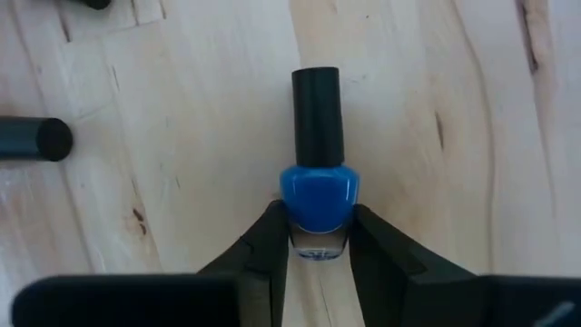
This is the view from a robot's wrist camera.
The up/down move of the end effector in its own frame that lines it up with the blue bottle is 2.2 cm up.
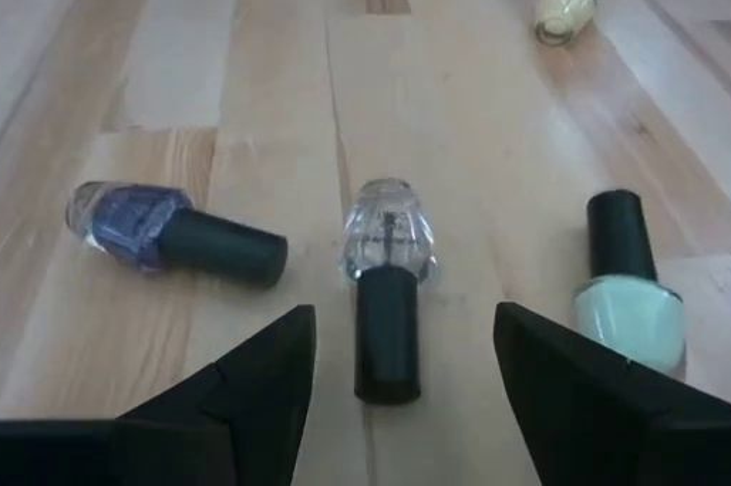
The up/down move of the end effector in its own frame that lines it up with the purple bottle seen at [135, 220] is 1.5 cm up.
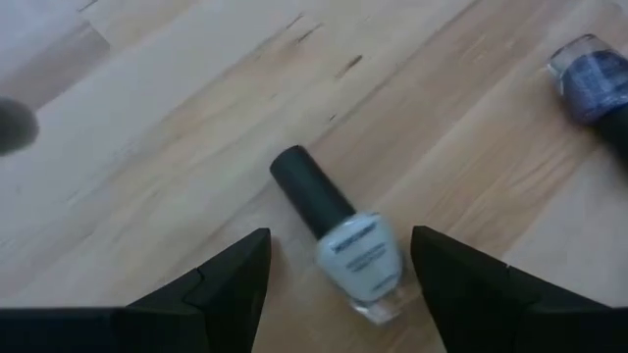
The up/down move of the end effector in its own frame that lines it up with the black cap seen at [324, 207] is 1.0 cm up.
